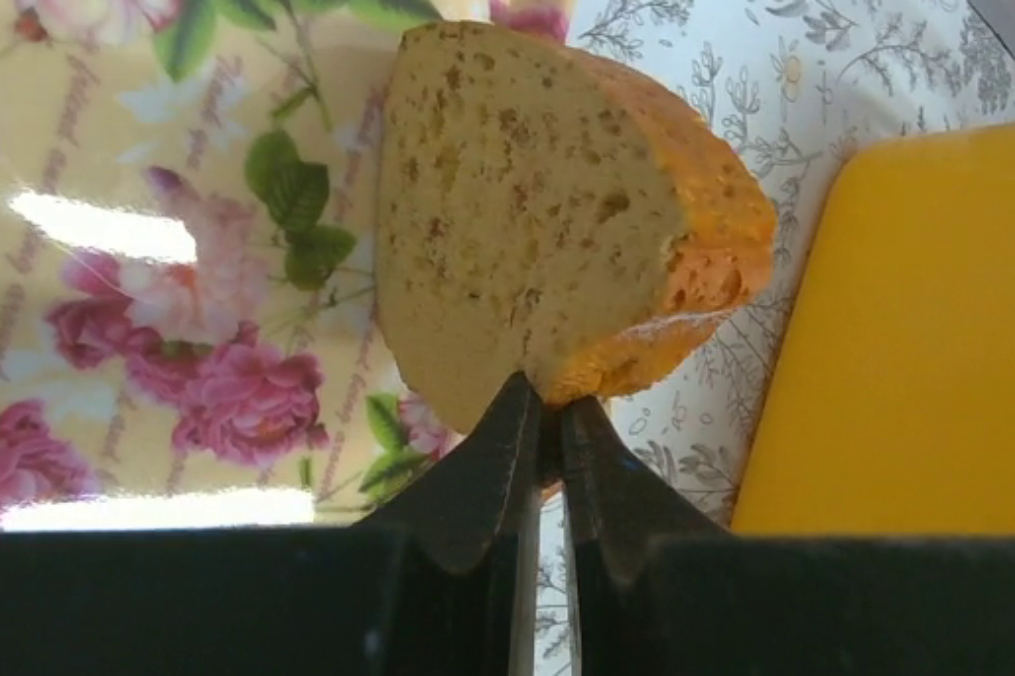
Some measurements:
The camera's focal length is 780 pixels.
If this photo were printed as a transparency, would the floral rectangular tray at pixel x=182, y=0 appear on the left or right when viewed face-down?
right
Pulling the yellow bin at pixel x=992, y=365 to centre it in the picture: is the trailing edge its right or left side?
right
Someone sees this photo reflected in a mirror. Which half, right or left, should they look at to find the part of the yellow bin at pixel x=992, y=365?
left
